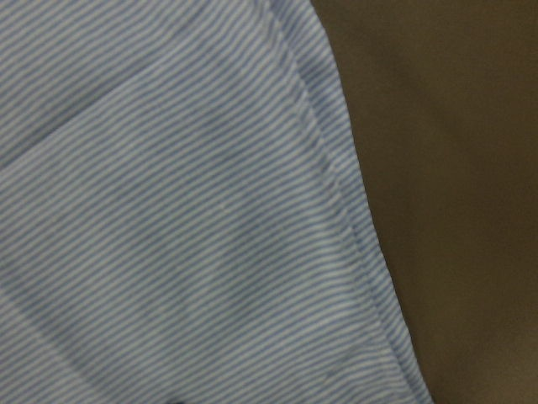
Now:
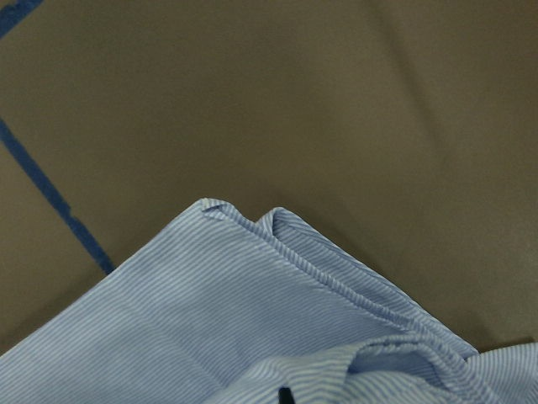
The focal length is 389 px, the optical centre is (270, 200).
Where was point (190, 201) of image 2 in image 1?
out of view
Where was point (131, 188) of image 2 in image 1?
out of view
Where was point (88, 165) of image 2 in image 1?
out of view
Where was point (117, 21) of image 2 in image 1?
out of view
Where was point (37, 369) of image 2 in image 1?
out of view
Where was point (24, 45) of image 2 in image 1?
out of view
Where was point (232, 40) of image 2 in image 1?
out of view
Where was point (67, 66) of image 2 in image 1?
out of view
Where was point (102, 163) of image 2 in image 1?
out of view
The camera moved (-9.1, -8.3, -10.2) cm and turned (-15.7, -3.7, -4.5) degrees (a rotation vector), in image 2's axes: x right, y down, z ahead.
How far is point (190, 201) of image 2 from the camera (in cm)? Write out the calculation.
Match in image 1: out of view, so can't triangulate
Estimated depth ≈ 22.7 cm
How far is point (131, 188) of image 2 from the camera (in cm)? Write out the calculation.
Match in image 1: out of view, so can't triangulate
Estimated depth ≈ 22.8 cm
